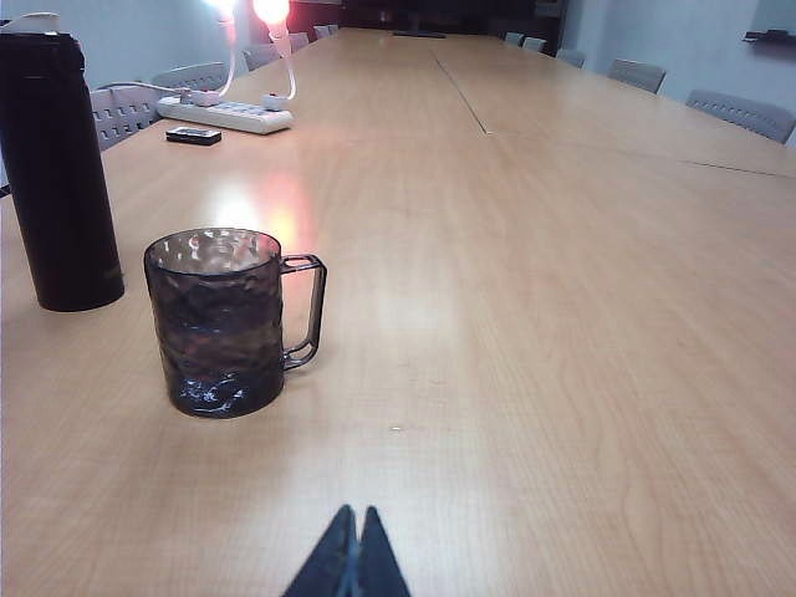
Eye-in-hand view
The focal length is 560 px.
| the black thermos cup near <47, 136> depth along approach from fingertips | 33.3 centimeters. |
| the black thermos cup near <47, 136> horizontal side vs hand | Left. |
